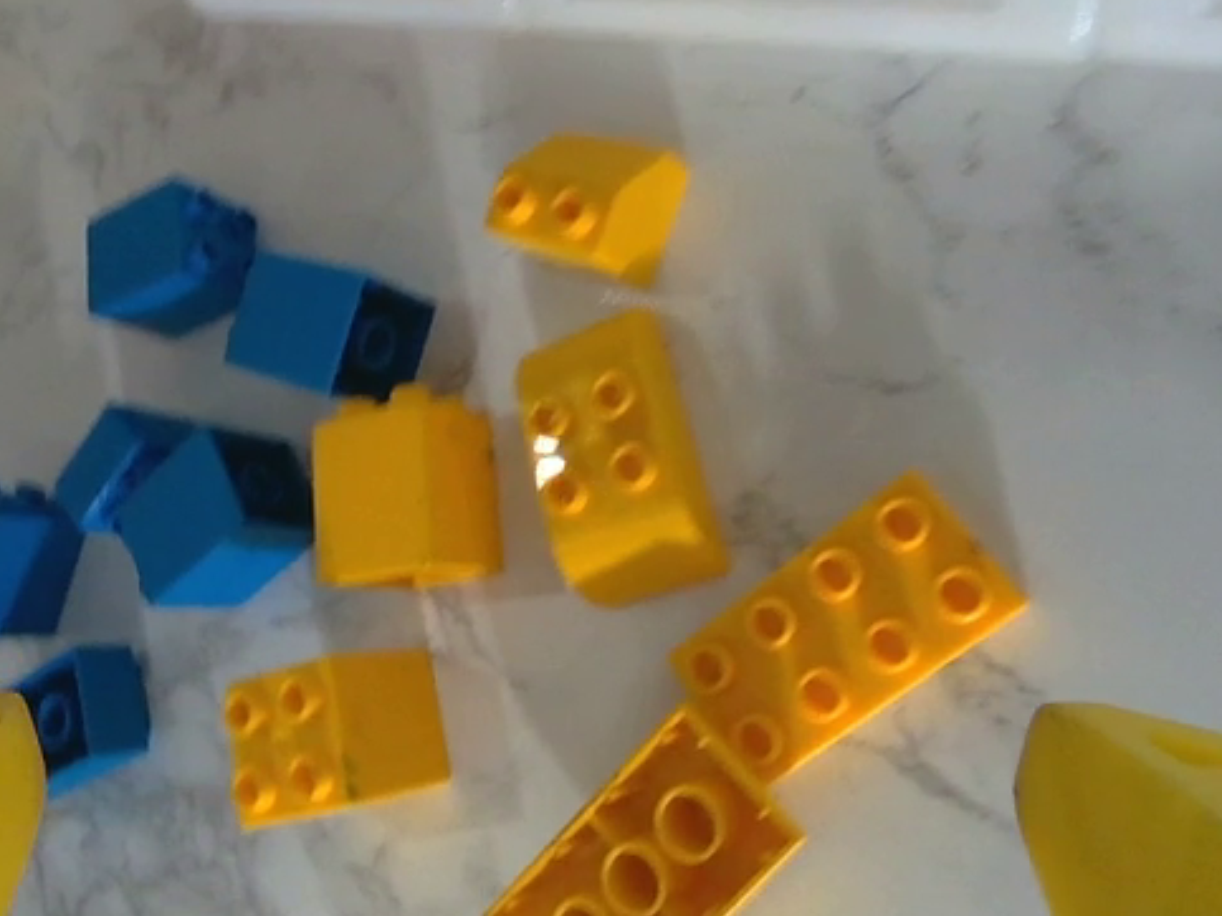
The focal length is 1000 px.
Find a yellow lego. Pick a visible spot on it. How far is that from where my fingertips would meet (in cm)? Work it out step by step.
Where the fingertips would meet: pixel (529, 751), depth ≈ 9.3 cm
Yellow lego: pixel (633, 530), depth ≈ 20.7 cm
Ahead = object depth − fingertip depth = 20.7 − 9.3 = 11.4 cm
Right of the fingertips ≈ 2.2 cm
Down from the fingertips ≈ -0.2 cm
Total distance = √(ahead² + right² + down²) = √(11.4² + 2.2² + (-0.2)²) = 11.6 cm
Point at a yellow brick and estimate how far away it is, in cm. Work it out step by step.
Location: (896, 588)
Edges: (792, 563), (895, 697)
Span in the image = √((895 − 792)² + (697 − 563)²) = 169 px
Physical span ≈ 3.0 cm
Distance from the camera = focal length × physical span / span in the image = 1000 × 3.0 / 169 = 17.8 cm
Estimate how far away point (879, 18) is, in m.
0.189
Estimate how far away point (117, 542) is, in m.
0.310
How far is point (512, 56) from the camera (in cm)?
27.2
